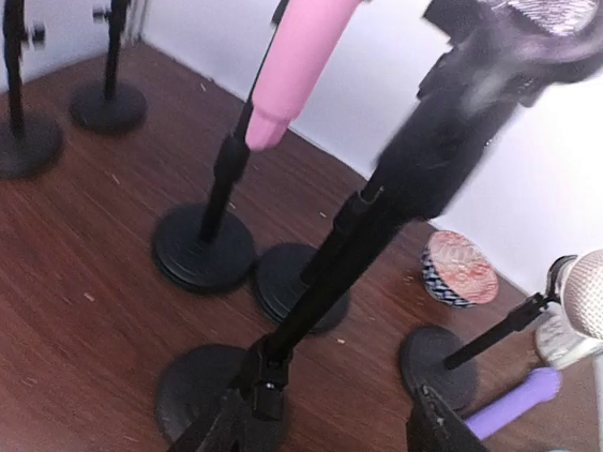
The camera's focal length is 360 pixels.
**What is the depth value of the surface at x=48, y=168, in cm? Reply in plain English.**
In this image, the depth of the surface at x=48, y=168 is roughly 35.1 centimeters.

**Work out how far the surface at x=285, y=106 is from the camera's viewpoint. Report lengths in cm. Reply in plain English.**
The picture puts the surface at x=285, y=106 at a depth of 19.8 centimeters.

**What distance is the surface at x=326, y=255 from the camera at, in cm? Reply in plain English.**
From the viewpoint of this photo, the surface at x=326, y=255 is 33.3 centimeters away.

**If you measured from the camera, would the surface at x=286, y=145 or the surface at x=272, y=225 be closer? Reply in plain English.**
In the depth comparison of the surface at x=286, y=145 and the surface at x=272, y=225, the closer one is the surface at x=272, y=225.

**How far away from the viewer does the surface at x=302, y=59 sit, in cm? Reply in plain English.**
Along the camera's viewing axis, the surface at x=302, y=59 is 17.4 centimeters out.

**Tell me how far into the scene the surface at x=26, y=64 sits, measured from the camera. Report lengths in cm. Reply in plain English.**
From where the picture was taken, the surface at x=26, y=64 is about 43.1 centimeters away.

